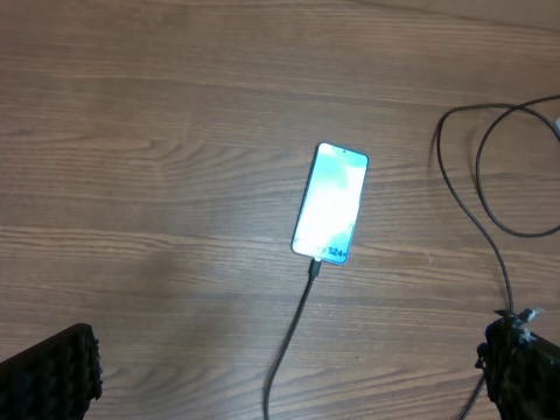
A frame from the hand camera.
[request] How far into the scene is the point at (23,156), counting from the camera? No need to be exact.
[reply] 47 cm
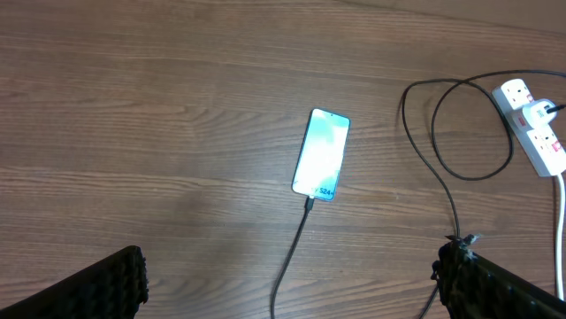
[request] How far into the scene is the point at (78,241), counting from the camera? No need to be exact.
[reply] 44 cm
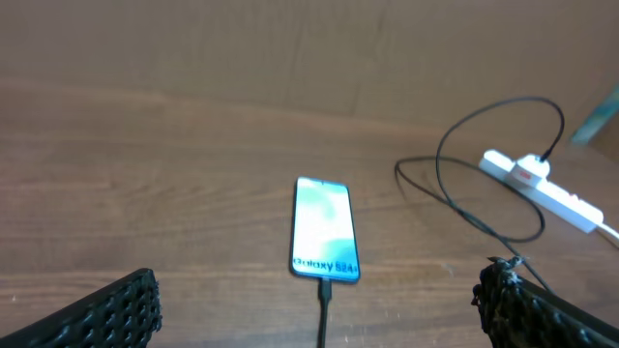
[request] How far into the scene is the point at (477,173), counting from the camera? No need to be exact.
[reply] 60 cm
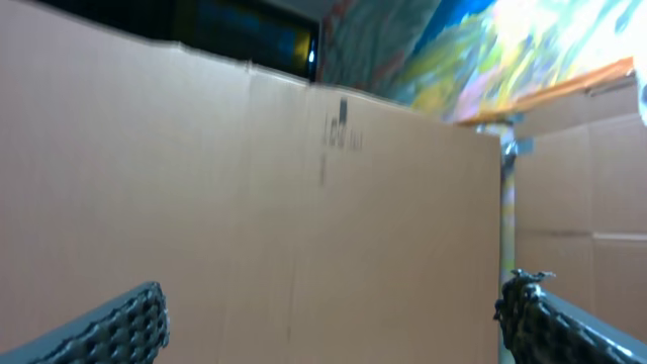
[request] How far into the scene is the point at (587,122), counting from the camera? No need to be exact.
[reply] 59 cm
